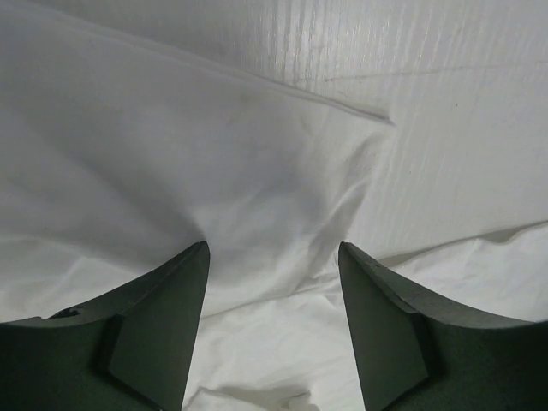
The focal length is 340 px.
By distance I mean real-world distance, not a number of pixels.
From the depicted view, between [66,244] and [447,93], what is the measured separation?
166 mm

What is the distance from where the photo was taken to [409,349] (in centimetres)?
7.1

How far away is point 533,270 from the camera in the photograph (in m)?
0.25

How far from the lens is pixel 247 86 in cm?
11.4

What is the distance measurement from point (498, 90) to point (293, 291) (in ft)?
0.45

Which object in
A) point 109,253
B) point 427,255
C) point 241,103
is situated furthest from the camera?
point 427,255

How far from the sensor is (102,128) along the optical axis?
0.11m

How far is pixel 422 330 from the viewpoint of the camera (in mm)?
65

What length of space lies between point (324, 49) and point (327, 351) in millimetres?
201

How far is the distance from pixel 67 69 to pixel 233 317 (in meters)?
0.14

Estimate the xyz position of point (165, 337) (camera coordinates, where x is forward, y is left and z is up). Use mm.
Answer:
(94, 31, -36)

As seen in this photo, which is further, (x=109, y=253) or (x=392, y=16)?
(x=109, y=253)

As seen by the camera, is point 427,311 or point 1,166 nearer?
point 427,311

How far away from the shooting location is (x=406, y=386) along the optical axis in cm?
7.3

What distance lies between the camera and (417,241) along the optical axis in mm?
192

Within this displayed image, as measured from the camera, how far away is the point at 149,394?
82mm

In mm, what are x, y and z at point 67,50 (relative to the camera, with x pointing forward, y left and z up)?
(94, 59, 45)

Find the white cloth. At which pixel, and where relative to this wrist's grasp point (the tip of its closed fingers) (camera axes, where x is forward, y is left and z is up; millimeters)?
(215, 154), offset (-24, 21, 38)
